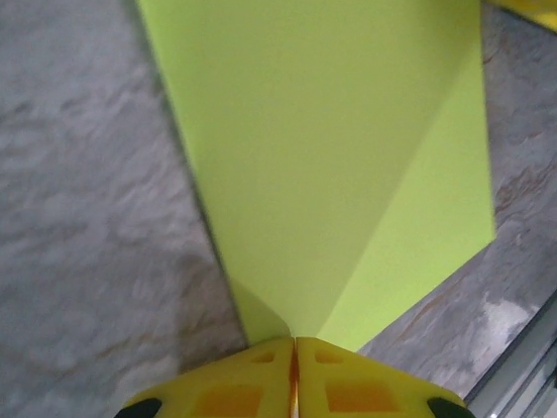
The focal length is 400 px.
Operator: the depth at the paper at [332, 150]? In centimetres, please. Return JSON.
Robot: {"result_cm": 8.7}
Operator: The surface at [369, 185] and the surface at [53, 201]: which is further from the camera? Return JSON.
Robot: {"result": "surface at [369, 185]"}
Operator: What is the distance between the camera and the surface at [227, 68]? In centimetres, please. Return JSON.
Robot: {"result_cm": 6.8}
